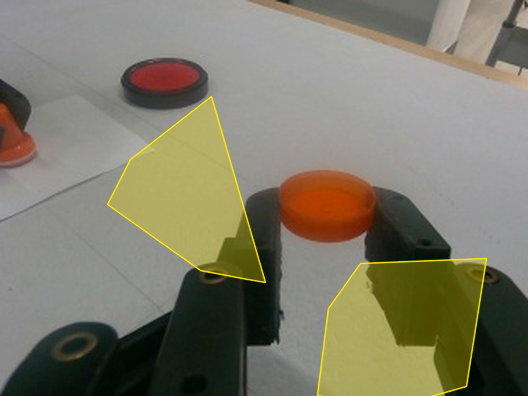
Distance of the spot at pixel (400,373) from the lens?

About 14.3 cm.

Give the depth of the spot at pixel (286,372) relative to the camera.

About 14.4 cm.

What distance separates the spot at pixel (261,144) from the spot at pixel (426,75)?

About 21.3 cm.

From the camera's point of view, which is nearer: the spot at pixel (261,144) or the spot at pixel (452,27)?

The spot at pixel (261,144).

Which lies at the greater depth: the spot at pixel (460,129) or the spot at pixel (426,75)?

The spot at pixel (426,75).

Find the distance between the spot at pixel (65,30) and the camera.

About 39.5 cm.

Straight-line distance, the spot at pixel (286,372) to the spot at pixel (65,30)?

About 41.5 cm.

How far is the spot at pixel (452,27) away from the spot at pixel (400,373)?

About 196.4 cm.

